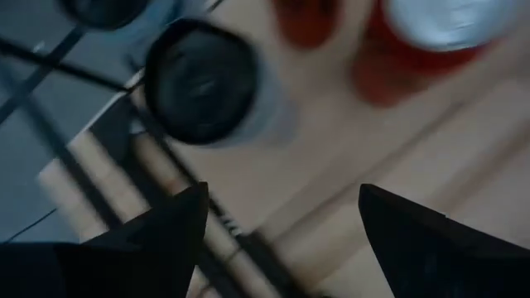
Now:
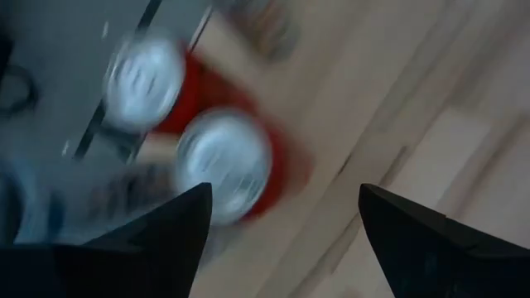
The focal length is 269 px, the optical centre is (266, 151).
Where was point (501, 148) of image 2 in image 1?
out of view
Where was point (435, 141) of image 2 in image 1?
[492, 100]
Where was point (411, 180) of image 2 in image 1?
[458, 131]
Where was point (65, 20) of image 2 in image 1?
out of view
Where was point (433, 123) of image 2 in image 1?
[496, 83]
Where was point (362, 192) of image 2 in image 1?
on the gripper
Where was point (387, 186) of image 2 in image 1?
[434, 131]
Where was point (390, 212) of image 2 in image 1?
on the gripper
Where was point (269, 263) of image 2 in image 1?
[312, 169]
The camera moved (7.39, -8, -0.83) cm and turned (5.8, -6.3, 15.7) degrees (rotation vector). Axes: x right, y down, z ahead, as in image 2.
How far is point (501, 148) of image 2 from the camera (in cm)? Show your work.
Match in image 1: out of view, so can't triangulate
Depth ≈ 24.2 cm
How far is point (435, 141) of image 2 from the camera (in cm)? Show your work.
Match in image 1: (492, 100)
Lens distortion: small
Corrected for the turn = (492, 100) rotated by (-5.8, 6.3, -15.7) degrees = (519, 56)
Disparity in y = 56 - 141 = -85 px
Pixels from centre = 56 - 151 = -95 px
Depth = (focal length · move down - pixels from centre · move ahead) / disparity = (269 · (-8) - (-95) · (-0.83)) / (-85) = (-2152 - 78.85) / (-85) = -2230.85 / (-85) = 26.2 cm
